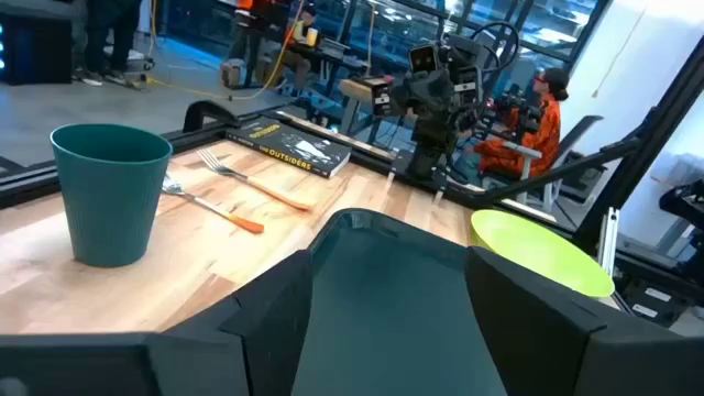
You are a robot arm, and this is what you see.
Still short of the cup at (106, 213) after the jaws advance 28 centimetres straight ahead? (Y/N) N
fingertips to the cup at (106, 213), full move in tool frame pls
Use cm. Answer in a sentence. Move the gripper 20.4 centimetres to the left, 4.7 centimetres down and 15.7 centimetres forward.
